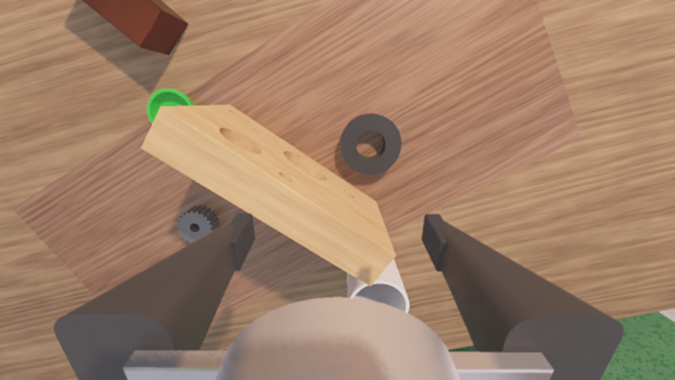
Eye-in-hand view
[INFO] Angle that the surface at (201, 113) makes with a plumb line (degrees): 0
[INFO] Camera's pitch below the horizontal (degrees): 73
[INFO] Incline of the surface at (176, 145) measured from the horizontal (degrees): 0
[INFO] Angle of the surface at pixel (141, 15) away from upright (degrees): 90
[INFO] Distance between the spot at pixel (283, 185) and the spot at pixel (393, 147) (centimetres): 15.0
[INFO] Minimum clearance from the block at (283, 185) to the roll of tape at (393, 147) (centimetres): 1.9
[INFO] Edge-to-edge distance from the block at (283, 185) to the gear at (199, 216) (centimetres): 8.7
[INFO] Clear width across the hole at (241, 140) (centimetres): 3.7
